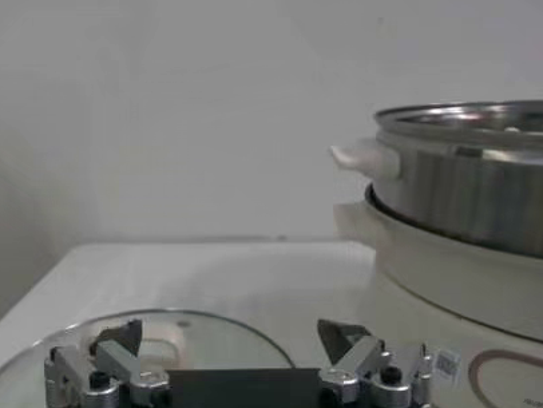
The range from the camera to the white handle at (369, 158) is 337 mm.
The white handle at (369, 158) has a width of 47 mm.
